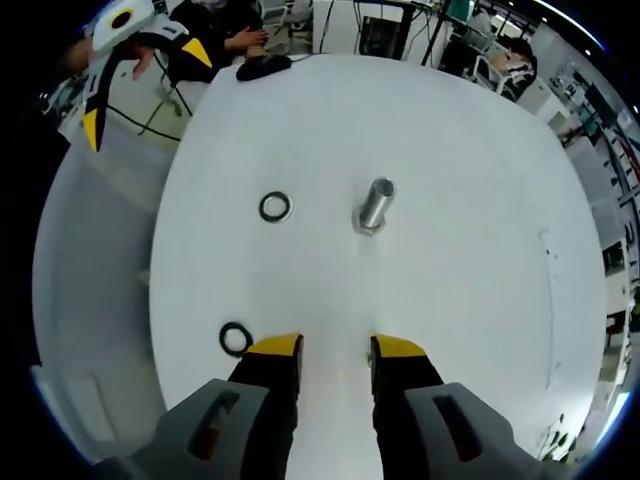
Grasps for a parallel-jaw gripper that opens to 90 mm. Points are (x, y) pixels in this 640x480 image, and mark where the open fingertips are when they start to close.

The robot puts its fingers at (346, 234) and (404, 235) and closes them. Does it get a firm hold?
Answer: No

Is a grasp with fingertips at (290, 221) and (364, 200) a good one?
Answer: No

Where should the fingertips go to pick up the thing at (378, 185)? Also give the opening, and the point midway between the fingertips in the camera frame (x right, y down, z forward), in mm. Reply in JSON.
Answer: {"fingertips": [[345, 198], [403, 218]], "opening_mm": 52, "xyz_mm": [40, -31, 175]}

